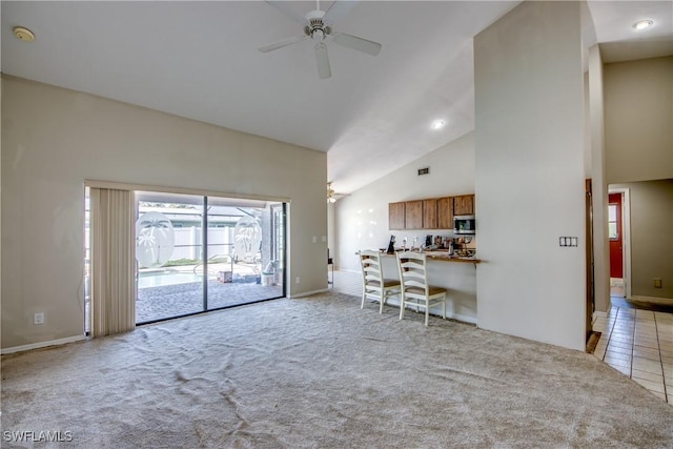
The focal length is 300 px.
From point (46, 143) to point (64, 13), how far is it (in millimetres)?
1527

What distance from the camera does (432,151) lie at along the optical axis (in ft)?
26.6

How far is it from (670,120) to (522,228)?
3741mm

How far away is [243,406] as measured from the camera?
88.7 inches

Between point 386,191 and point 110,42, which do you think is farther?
point 386,191

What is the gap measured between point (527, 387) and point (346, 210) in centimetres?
831

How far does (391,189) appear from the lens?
29.8 feet

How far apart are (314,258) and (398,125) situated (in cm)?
329

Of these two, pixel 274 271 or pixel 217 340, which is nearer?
pixel 217 340

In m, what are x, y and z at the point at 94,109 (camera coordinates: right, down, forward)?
(-3.09, -1.46, 3.81)

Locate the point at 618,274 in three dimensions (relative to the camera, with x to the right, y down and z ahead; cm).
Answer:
(655, 117, 693)

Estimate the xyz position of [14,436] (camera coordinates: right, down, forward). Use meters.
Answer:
(-2.07, 1.36, 1.92)

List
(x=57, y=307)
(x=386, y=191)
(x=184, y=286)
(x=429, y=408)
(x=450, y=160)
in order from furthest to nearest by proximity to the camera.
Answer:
1. (x=386, y=191)
2. (x=450, y=160)
3. (x=184, y=286)
4. (x=57, y=307)
5. (x=429, y=408)

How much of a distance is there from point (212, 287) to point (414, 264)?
3.90 m

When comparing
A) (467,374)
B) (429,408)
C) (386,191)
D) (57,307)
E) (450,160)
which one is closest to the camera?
(429,408)

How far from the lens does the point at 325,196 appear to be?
6531 millimetres

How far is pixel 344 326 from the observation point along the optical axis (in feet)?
13.5

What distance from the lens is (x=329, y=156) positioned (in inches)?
277

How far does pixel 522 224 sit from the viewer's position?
364cm

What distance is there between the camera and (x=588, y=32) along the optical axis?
423 centimetres

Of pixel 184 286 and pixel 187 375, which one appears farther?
pixel 184 286

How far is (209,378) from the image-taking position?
8.83 feet

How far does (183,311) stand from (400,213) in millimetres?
6047
